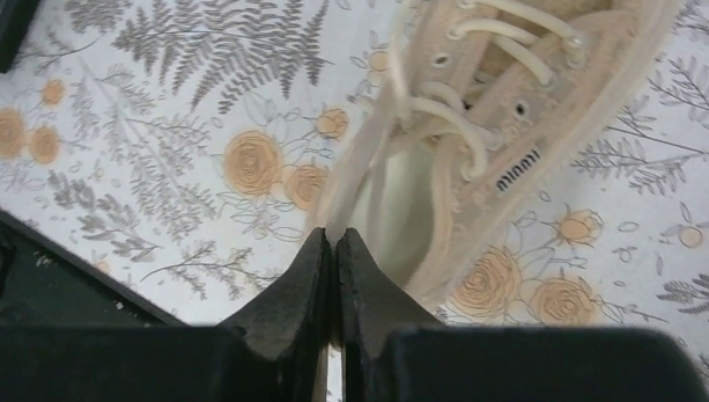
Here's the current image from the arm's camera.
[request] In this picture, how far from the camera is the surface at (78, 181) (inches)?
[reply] Roughly 13.7 inches from the viewpoint.
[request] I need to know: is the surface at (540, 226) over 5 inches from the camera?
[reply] Yes.
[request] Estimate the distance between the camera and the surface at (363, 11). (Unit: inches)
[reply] It's roughly 10.9 inches from the lens.
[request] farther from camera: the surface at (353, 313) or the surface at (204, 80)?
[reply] The surface at (204, 80), by depth.
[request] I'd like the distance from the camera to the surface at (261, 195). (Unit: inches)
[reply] Close to 11.9 inches.
